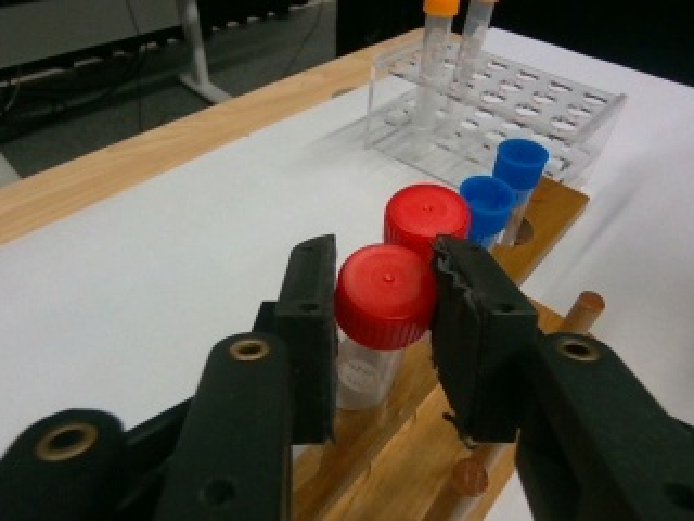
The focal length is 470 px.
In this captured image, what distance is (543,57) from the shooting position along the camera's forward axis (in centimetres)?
54.2

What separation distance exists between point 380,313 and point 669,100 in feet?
1.71

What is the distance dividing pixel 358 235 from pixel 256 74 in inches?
72.50

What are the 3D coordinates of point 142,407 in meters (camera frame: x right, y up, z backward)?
(-0.094, -0.067, -0.215)

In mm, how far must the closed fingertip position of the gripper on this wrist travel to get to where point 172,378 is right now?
154

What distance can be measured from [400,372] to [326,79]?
1.499ft

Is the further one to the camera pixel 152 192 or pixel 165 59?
pixel 165 59

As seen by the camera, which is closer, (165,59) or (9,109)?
(9,109)

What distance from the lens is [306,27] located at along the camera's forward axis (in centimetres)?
236.5

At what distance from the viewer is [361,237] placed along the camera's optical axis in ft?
1.01

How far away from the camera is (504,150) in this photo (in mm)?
157

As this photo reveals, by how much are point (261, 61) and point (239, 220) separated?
1.94m

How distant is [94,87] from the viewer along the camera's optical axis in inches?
70.89

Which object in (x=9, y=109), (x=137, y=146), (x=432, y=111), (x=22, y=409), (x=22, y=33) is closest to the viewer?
(x=22, y=409)

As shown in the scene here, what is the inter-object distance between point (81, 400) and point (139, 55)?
7.165 ft

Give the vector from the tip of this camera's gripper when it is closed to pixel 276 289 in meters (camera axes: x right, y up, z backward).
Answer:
(-0.049, -0.009, -0.157)

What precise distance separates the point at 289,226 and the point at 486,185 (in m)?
0.19

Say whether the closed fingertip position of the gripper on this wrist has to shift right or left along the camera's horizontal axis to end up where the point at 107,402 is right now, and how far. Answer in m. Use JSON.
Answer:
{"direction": "left", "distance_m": 0.119}

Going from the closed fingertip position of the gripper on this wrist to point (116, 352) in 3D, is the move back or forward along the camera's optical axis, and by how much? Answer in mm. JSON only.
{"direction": "forward", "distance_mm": 121}

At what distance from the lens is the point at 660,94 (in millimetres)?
482

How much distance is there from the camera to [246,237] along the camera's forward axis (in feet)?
0.99

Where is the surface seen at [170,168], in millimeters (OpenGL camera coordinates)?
(-147, 76, -388)

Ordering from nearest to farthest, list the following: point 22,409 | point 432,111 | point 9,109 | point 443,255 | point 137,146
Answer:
1. point 443,255
2. point 22,409
3. point 432,111
4. point 137,146
5. point 9,109

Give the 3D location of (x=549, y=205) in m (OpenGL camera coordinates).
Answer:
(0.084, 0.023, -0.197)

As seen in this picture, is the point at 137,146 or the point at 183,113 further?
the point at 183,113

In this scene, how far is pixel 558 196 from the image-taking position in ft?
0.66

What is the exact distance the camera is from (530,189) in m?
0.16
